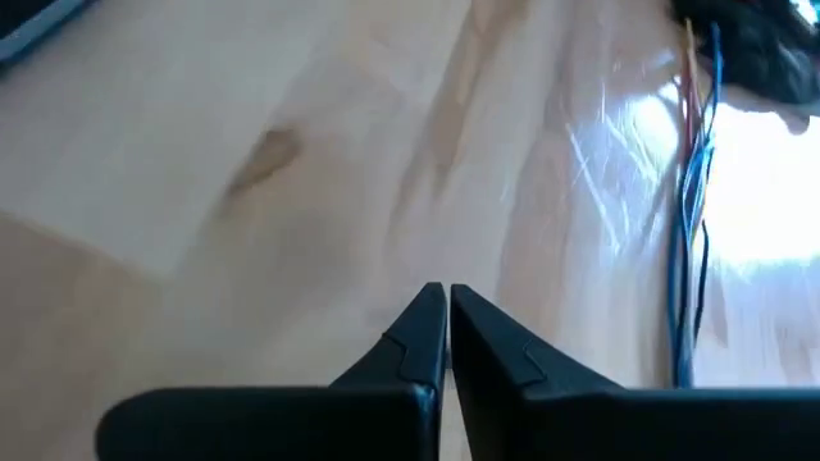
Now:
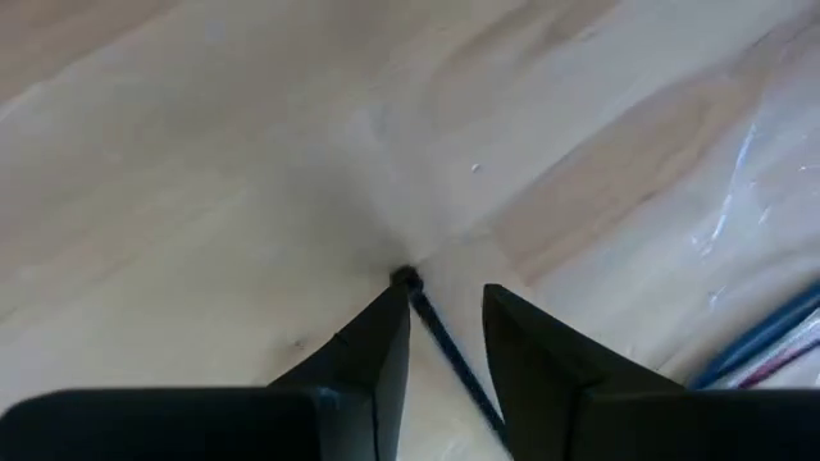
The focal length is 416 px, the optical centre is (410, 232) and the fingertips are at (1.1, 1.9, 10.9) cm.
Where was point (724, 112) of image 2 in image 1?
[562, 158]
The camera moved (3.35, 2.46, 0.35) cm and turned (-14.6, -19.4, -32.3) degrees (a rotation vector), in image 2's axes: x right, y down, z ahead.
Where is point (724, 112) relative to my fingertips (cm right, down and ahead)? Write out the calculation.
Match in image 1: (562, 158)
Lens distortion: small
With the camera's turn undone = (562, 158) rotated by (14.6, 19.4, 32.3) degrees = (819, 187)
Shift in x = 819 - 724 = 95 px
Pixels from centre = 819 - 410 = 409 px
Depth = (focal length · move right - pixels from centre · move ahead) / shift = (416 · 3.35 - 409 · 0.35) / 95 = (1393.6 - 143.15) / 95 = 1250.45 / 95 = 13.2 cm
Right of the camera ≈ 10.1 cm
Down from the camera ≈ -3.9 cm
From the fingertips = (right, down, depth) - fingertips = (10.1, -3.9, 13.2) - (1.1, 1.9, 10.9) = (9.0, -5.8, 2.3) cm
If I closed now, would that point be between the fingertips? no
